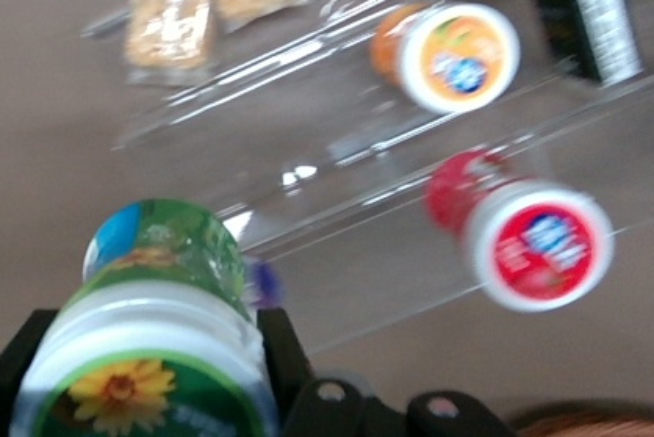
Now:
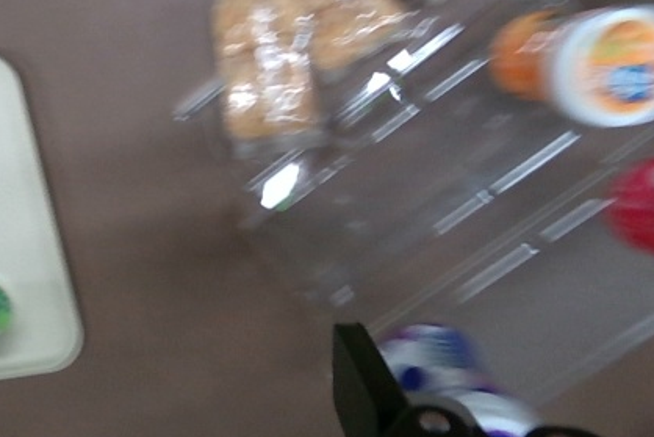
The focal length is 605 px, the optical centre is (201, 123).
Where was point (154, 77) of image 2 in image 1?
out of view
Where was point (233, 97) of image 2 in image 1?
[137, 25]
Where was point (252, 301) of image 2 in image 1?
hidden
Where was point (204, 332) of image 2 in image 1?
[70, 243]
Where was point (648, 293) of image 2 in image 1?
[474, 293]
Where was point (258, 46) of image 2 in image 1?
out of view
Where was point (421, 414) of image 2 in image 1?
on the gripper
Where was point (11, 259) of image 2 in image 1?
out of view
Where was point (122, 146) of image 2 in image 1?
[30, 50]
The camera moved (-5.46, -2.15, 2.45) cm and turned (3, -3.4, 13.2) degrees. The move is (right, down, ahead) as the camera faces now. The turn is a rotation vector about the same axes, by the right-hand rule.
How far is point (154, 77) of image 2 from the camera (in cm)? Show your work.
Same point in image 1: out of view, so can't triangulate
Depth by eye ~ 46.0 cm
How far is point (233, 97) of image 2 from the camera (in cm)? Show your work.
Same point in image 1: (137, 25)
Lens distortion: small
With the camera's turn undone = (137, 25) rotated by (-3, 3.4, -13.2) degrees = (156, 70)
Disparity in x = 156 - 233 = -77 px
Pixels from centre = 156 - 201 = -45 px
Depth = (focal length * move right - pixels from centre * move ahead) / disparity = (605 * (-5.46) - (-45) * 2.45) / (-77) = (-3303.3 - (-110.25)) / (-77) = -3193.05 / (-77) = 41.5 cm
